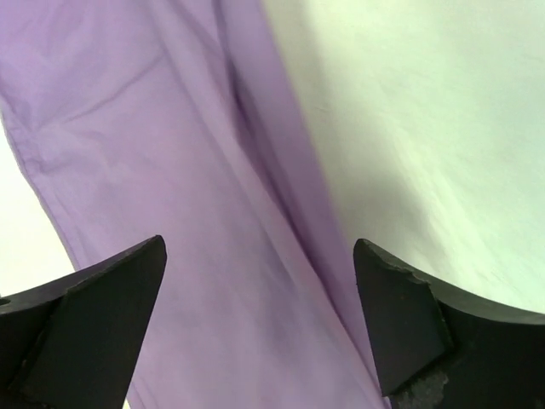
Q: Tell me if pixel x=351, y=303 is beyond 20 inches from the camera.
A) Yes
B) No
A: B) No
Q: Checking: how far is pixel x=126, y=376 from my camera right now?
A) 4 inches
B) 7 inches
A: A) 4 inches
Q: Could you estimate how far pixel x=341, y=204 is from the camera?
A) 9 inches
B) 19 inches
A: A) 9 inches
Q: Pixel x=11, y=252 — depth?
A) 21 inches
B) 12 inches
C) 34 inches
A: B) 12 inches
